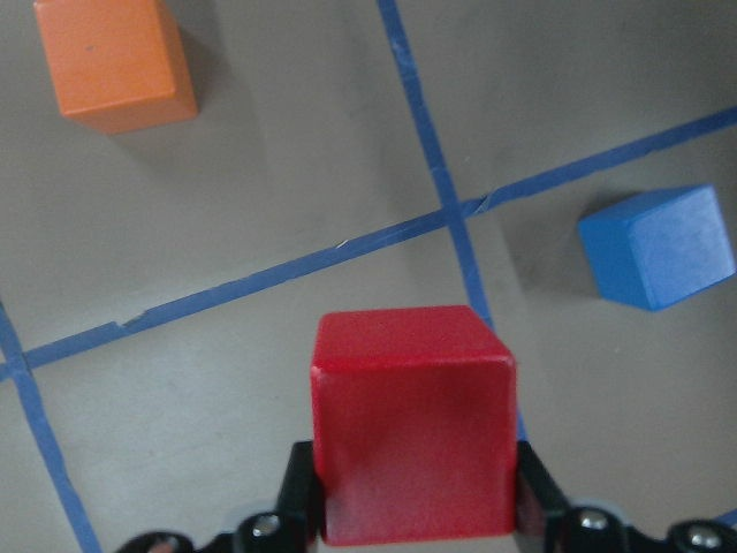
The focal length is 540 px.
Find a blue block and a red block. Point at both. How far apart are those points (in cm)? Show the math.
Blue block: pixel (656, 247), depth ≈ 26.2 cm
Red block: pixel (412, 385), depth ≈ 12.8 cm
Gap in the image plane ≈ 13.6 cm
Depth gap = 26.2 - 12.8 = 13.4 cm
Distance = sqrt(gap in the image plane^2 + depth gap^2) = sqrt(13.6^2 + 13.4^2) = 19.1 cm
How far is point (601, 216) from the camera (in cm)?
29.2
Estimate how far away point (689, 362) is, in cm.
32.4
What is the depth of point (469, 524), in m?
0.133
